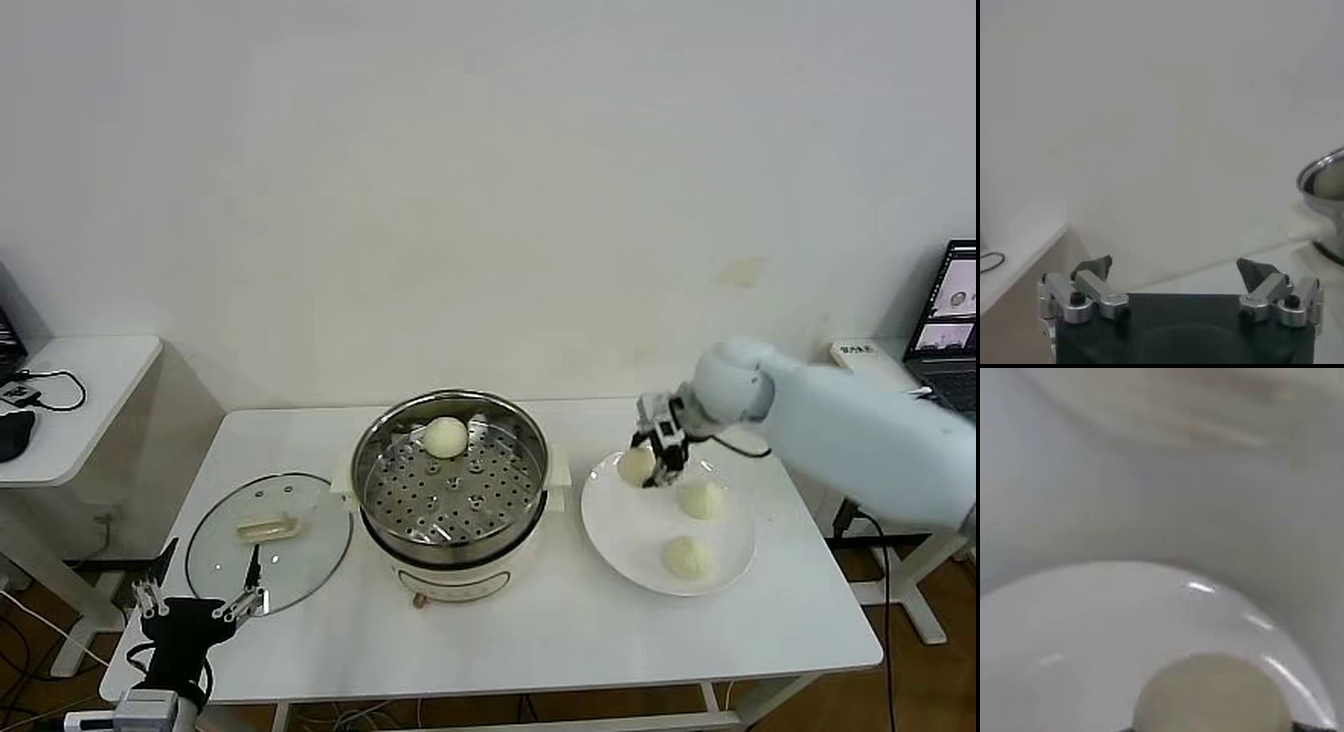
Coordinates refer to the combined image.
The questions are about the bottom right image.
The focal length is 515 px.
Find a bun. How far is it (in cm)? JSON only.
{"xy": [1210, 718], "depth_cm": 22.9}
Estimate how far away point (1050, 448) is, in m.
0.326
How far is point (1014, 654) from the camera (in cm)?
30.4
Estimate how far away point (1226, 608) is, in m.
0.336
